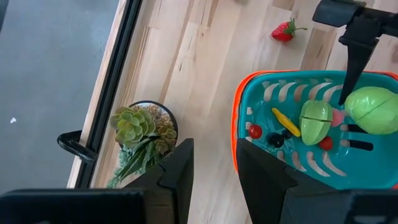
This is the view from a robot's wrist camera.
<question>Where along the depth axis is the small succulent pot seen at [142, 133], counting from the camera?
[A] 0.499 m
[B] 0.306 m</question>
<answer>B</answer>
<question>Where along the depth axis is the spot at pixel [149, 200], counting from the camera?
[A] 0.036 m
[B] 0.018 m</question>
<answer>A</answer>
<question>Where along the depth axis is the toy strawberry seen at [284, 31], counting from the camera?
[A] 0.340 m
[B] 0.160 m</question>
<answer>A</answer>
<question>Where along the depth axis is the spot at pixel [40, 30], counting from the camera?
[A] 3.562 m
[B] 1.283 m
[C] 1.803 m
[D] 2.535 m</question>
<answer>B</answer>
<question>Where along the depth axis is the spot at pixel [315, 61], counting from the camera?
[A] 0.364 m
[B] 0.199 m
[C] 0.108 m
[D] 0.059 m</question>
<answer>A</answer>
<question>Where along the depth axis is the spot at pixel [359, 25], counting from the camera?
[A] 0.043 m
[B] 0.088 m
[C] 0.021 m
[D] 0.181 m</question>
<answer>D</answer>
